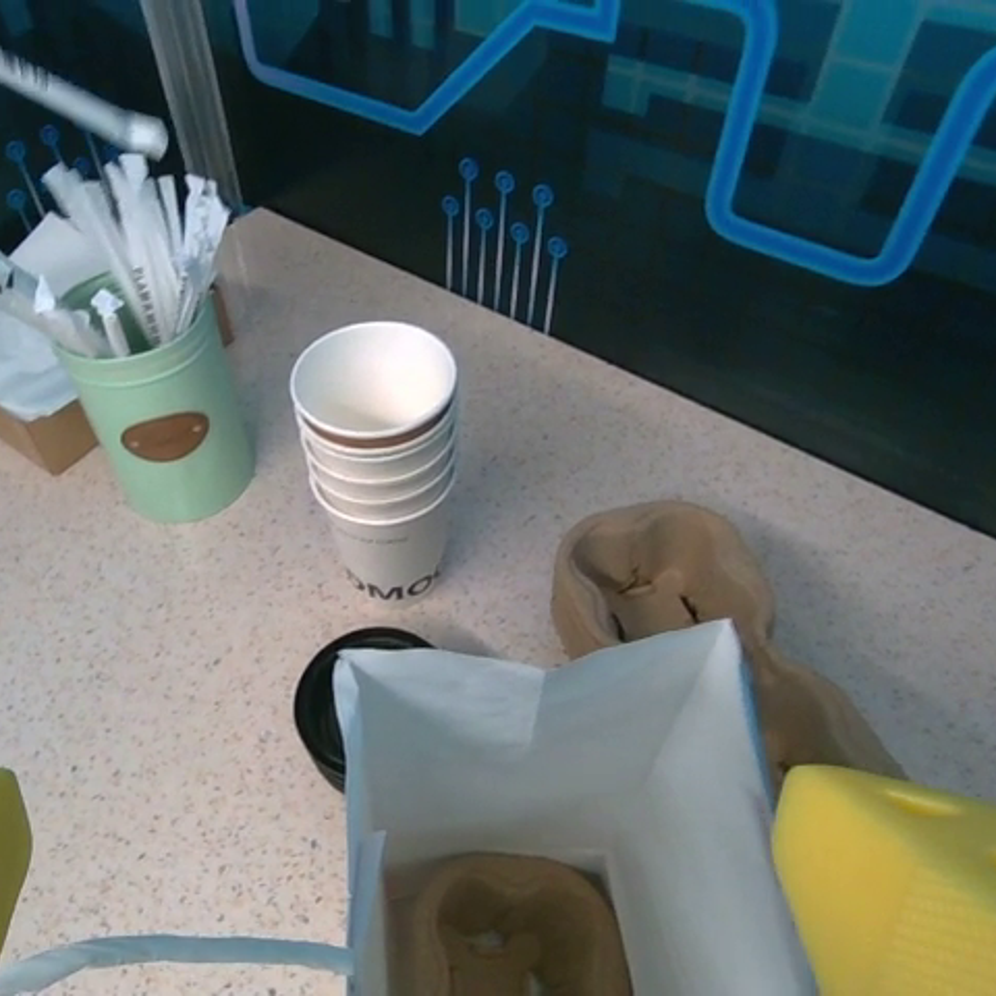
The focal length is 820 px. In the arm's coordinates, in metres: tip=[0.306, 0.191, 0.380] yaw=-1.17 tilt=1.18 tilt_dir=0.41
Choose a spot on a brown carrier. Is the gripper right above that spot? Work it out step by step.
Brown carrier: at (499, 934)
Going straight down, the gripper lands: below the image
Gap right in the image: about 0.035 m
Gap up in the image: about 0.071 m
Image right, in the arm's axes = (cos(yaw), sin(yaw)) = (cos(-1.17), sin(-1.17)) = (0.390, -0.921)
Image up, in the arm's axes = (-sin(yaw), cos(yaw)) = (0.921, 0.390)
Move = gap right * image right + gap up * image up = 0.035 * (0.390, -0.921) + 0.071 * (0.921, 0.390) = (0.079, -0.005) m
Target = tip + move = (0.306, 0.191) + (0.079, -0.005) = (0.385, 0.186) m
Length of the move = sqrt(0.079^2 + (-0.005)^2) = 0.079 m
Lined up (within 0.02 m)? 0.079 >= 0.02, so no
